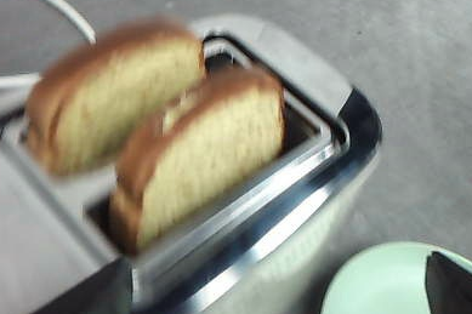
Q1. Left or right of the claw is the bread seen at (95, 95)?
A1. Should be left.

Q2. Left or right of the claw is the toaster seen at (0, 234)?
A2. Should be left.

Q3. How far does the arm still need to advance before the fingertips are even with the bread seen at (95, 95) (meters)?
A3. About 0.154 meters, forward only.

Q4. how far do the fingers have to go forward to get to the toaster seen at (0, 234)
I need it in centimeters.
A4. 10.0 centimeters.

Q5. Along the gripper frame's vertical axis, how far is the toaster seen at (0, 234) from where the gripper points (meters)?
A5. It's 0.049 meters down in the gripper's frame.

